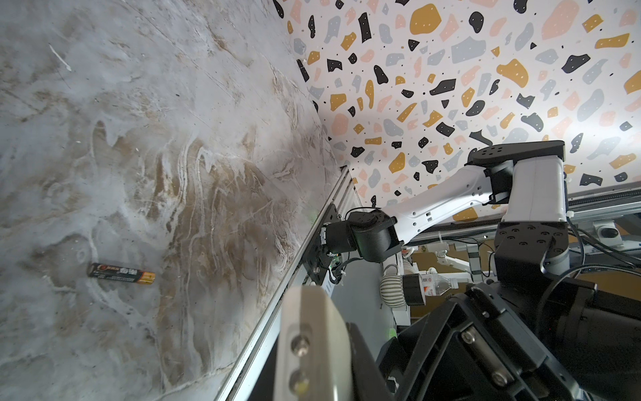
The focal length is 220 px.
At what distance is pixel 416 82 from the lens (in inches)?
23.02

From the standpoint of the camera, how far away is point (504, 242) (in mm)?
237

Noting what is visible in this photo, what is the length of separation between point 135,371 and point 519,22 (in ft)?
2.720

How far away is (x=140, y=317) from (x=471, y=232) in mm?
768

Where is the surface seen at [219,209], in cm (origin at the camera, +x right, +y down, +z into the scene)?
(-12.2, -0.2, 28.2)

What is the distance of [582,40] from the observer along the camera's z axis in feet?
1.559

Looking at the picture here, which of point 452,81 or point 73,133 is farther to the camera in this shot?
point 452,81

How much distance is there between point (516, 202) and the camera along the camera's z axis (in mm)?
289

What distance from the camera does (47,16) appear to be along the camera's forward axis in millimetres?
181

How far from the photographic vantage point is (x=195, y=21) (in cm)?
31.4

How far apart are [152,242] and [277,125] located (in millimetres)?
300

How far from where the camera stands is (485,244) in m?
0.669

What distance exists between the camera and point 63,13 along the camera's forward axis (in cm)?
19.1

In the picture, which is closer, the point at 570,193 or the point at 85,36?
the point at 85,36

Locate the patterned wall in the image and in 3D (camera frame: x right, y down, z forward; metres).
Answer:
[346, 114], at (0.089, -0.267, 0.666)

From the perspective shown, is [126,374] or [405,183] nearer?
[126,374]

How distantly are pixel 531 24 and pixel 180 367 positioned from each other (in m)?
0.824

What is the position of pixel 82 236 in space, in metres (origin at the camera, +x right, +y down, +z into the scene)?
(-0.179, 0.018, 0.171)
